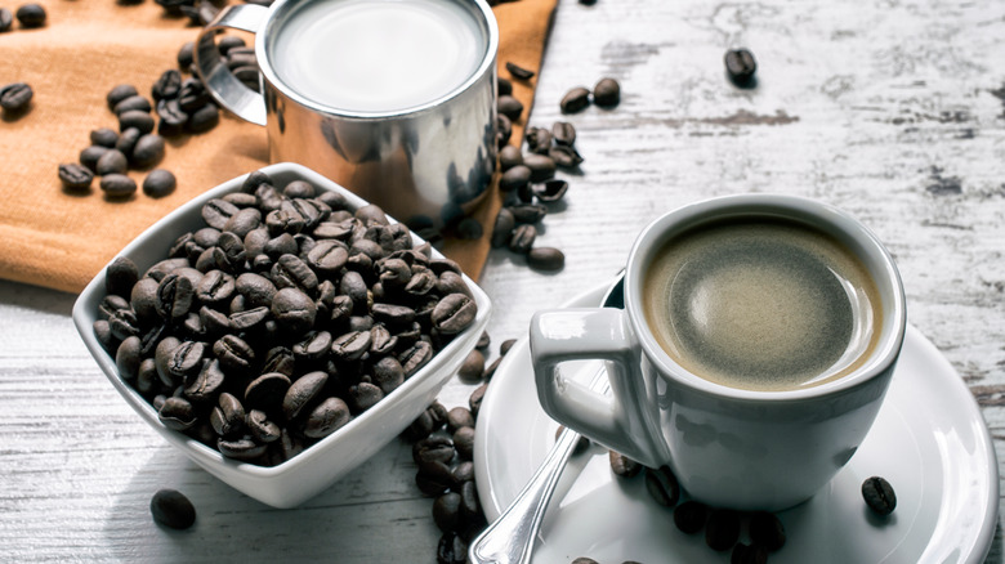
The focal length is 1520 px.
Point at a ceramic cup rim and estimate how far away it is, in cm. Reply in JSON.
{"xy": [780, 211], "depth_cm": 36.2}
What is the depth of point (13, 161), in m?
0.495
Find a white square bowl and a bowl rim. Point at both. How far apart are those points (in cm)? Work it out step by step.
White square bowl: at (325, 450), depth ~ 36.3 cm
Bowl rim: at (200, 448), depth ~ 36.3 cm
Offset in the image plane ~ 3.0 cm
Depth offset = 36.3 - 36.3 = 0.0 cm
Total distance = sqrt(offset in the image plane**2 + depth offset**2) = sqrt(3.0**2 + 0.0**2) = 3.0 cm
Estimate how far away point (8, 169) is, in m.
0.492
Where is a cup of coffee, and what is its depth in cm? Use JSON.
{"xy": [737, 349], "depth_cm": 34.5}
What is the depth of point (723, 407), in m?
0.328
